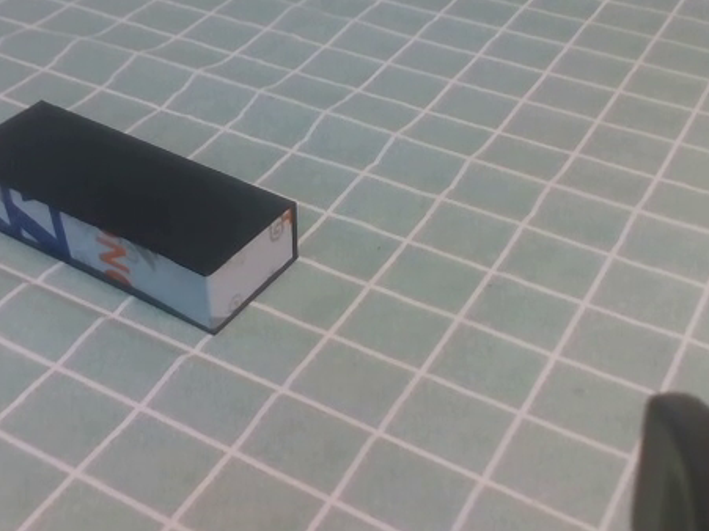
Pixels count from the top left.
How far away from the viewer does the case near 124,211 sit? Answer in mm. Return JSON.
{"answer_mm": 473}
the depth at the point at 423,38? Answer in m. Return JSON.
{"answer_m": 0.698}
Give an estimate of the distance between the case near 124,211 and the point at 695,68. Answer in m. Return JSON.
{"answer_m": 0.406}
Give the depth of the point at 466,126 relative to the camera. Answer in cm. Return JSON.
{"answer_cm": 60.6}
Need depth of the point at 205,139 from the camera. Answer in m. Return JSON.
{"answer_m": 0.601}
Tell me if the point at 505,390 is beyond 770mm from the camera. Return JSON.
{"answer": false}
